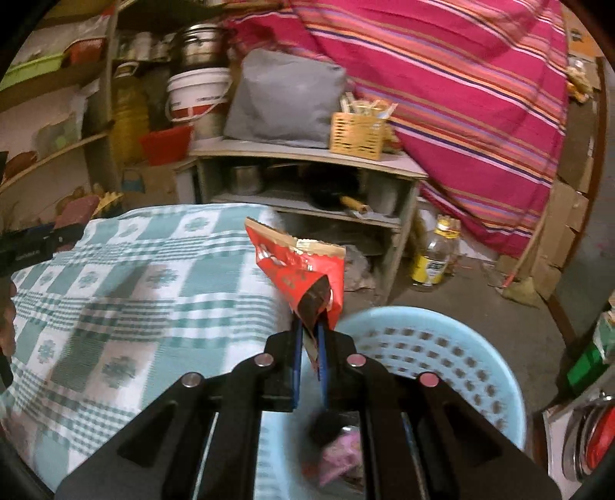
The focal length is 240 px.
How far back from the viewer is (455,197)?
0.948 m

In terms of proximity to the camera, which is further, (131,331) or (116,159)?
(116,159)

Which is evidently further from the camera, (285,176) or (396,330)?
(285,176)

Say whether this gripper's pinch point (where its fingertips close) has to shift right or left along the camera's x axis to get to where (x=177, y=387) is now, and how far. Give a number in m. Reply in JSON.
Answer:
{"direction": "left", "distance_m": 0.041}

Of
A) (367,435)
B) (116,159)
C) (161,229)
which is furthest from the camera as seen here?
(116,159)

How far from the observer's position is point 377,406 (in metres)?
0.052

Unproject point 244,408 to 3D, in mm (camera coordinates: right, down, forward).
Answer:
(-17, 42, 52)

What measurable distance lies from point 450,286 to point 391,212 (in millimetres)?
606

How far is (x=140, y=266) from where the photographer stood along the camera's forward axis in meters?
0.305

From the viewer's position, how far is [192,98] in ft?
2.427

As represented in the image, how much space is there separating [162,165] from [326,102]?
0.605m

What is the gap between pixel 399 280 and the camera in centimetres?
105.2

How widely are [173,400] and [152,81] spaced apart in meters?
1.276

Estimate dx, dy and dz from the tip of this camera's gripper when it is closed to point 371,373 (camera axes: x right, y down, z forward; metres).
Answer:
(0.019, 0.002, -0.062)

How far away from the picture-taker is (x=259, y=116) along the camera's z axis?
735 mm

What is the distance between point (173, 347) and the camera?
0.202 m

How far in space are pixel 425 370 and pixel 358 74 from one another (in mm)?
1006

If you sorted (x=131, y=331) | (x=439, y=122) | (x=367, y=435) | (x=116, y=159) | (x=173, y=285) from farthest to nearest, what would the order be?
(x=439, y=122) → (x=116, y=159) → (x=173, y=285) → (x=131, y=331) → (x=367, y=435)

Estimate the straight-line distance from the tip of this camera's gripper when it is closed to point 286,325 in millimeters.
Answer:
146

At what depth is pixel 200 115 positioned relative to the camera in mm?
791

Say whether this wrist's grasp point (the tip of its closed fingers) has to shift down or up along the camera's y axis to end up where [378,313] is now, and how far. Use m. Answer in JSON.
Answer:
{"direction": "down", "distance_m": 0.027}

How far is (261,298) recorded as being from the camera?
0.882 ft

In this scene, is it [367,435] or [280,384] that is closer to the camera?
[367,435]

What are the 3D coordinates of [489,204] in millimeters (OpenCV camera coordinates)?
(917, -240, 920)

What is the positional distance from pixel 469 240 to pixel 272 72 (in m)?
1.304

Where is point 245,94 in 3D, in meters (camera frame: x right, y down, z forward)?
(-0.239, -0.595, 0.726)

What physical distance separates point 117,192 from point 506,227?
188.7 centimetres
